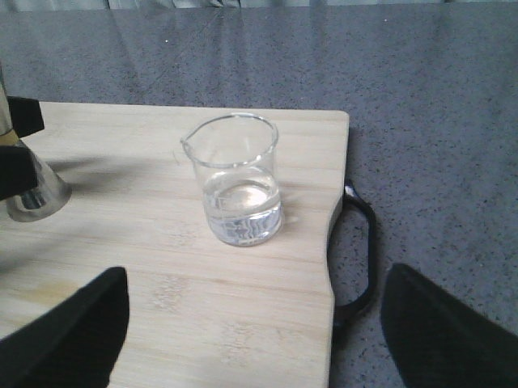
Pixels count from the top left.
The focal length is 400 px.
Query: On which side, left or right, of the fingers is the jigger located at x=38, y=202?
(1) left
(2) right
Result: (1) left
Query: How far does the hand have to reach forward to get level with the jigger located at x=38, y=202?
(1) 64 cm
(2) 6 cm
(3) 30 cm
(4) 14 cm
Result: (4) 14 cm
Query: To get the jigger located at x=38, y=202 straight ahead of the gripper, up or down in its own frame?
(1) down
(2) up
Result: (1) down
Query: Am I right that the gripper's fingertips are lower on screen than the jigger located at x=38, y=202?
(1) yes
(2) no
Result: (1) yes
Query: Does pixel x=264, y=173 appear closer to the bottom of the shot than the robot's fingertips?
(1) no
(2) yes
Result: (1) no
